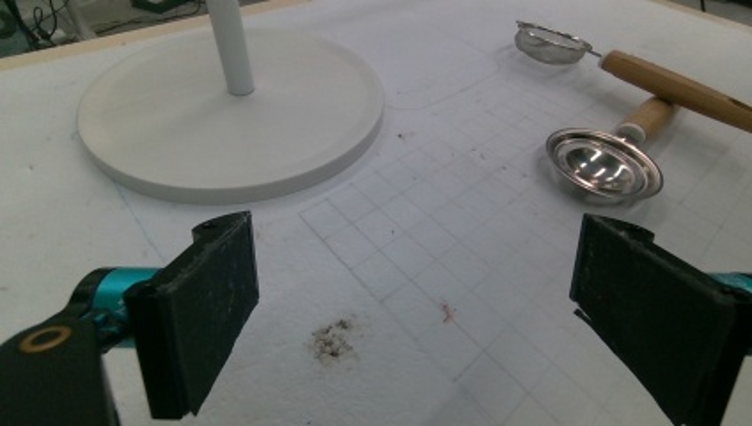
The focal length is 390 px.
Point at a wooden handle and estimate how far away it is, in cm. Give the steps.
Pixel: (641, 126)
Opposite edges: (637, 110), (659, 133)
Span in pixels = sqrt((659 - 637)**2 + (133 - 110)**2) = 32 px
Physical span ~ 2.3 cm
Distance = focal length * physical span / span in pixels = 390 * 2.3 / 32 = 28.0 cm
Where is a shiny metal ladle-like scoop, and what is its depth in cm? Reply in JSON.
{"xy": [602, 162], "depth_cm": 25.4}
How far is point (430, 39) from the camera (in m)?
0.39
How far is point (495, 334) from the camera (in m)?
0.18
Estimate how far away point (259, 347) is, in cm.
16.6
